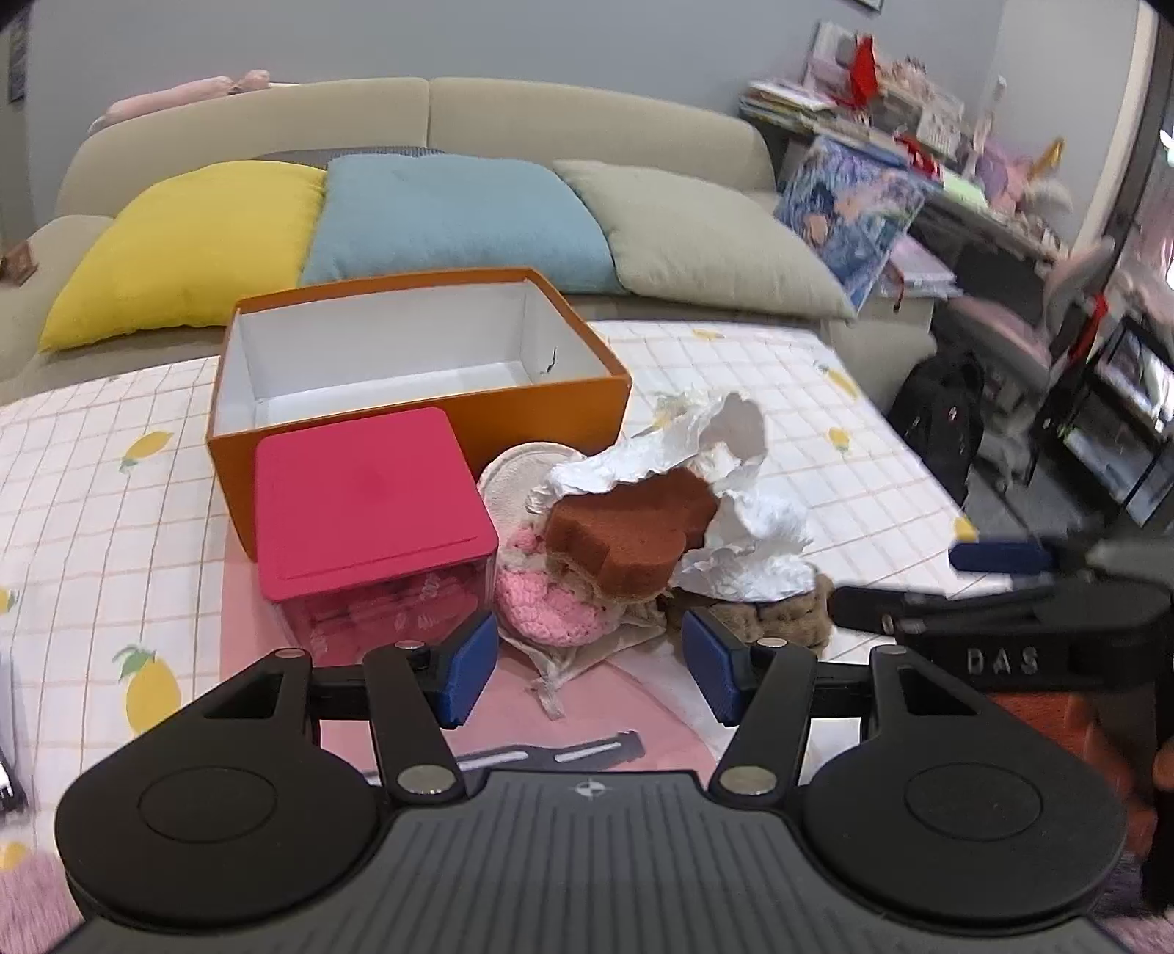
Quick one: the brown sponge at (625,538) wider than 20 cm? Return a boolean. false
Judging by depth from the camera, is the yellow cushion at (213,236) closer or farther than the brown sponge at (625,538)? farther
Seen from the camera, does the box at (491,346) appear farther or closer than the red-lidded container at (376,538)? farther
